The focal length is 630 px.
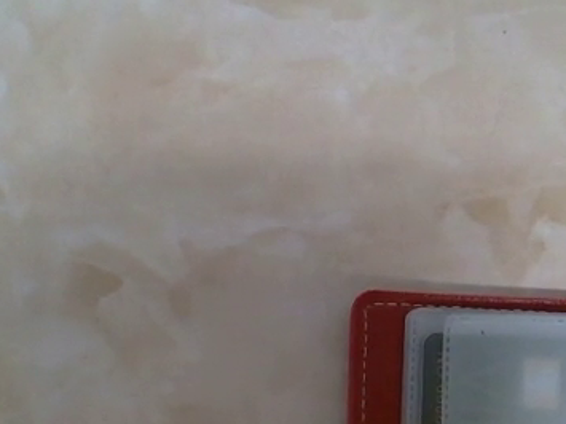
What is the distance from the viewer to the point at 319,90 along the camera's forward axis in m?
0.160

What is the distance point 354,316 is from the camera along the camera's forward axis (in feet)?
0.487

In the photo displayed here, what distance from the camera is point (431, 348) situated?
0.476 feet

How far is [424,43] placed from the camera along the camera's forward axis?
0.533ft

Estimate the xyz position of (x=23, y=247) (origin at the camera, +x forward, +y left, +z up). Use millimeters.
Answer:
(151, 63, -9)

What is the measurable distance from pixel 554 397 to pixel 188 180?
101 mm

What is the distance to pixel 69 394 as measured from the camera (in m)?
0.144

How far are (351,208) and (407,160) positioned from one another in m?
0.018

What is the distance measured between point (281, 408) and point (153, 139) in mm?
73

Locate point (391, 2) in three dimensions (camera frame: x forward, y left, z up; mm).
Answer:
(165, -27, 52)

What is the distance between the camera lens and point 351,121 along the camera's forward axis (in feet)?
0.519

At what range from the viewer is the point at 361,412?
0.144 m

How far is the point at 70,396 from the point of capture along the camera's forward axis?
144mm

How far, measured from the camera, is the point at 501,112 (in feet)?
0.522

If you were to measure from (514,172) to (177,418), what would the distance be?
10.1 centimetres

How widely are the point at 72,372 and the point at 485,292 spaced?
0.101 meters

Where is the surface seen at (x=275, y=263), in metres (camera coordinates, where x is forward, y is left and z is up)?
(0.151, 0.002, -0.013)

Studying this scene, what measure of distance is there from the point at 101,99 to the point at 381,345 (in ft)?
0.300
